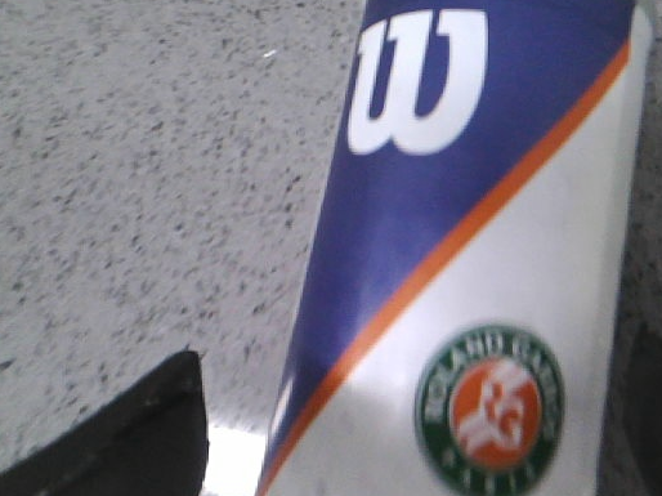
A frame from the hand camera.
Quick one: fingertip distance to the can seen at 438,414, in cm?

0.6

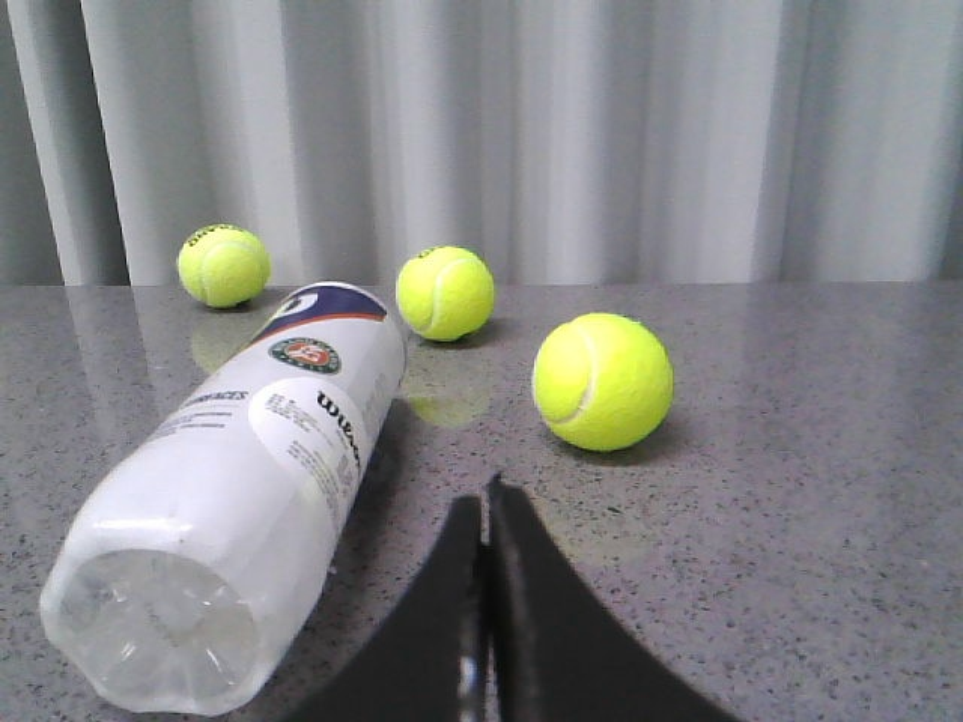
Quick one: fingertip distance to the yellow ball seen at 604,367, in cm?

22.4

